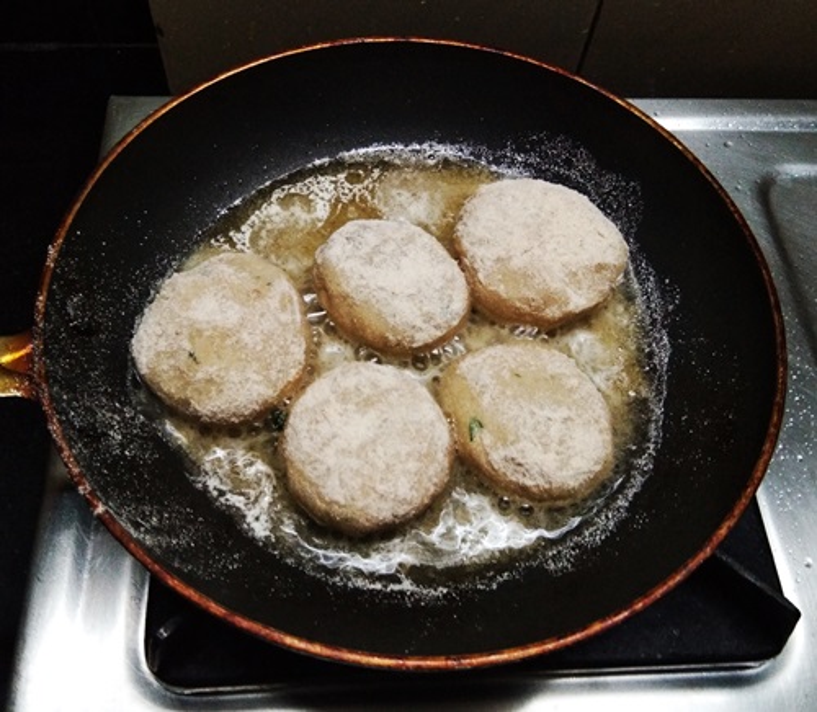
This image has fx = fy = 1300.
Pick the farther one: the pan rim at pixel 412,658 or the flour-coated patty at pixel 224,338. the flour-coated patty
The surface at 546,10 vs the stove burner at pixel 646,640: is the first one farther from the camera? yes
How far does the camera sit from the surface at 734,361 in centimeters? 48.2 cm
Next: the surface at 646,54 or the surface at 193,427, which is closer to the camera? the surface at 193,427
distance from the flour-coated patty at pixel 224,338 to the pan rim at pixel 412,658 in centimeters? 14.1 cm
